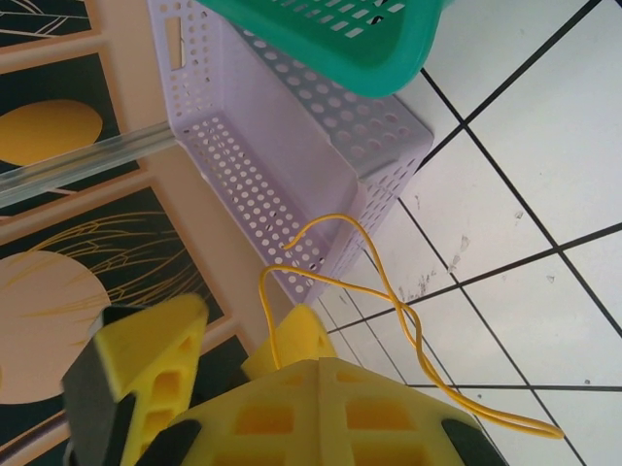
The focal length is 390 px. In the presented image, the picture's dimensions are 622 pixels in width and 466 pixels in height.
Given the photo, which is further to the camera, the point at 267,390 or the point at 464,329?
the point at 464,329

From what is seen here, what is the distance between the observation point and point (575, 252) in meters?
0.232

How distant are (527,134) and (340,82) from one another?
0.124 m

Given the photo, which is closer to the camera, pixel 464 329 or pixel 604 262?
pixel 604 262

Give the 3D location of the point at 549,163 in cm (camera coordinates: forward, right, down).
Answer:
(22.0, 13.8, -4.3)

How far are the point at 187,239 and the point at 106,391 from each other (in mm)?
674

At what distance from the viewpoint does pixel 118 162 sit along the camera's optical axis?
2.543 ft

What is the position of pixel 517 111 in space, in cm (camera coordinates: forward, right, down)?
(22.2, 12.1, -7.3)

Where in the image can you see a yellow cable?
(400,313)

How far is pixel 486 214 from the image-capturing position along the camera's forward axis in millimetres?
273

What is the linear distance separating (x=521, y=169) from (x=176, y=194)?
2.282ft

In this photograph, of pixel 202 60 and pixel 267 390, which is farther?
pixel 202 60

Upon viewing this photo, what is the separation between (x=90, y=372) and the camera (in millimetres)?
136

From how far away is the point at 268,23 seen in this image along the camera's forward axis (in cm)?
19.9

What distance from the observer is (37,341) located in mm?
643

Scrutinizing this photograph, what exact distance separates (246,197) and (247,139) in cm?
9.1

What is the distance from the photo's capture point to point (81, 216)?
0.728 metres

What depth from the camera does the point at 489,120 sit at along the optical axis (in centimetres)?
23.9
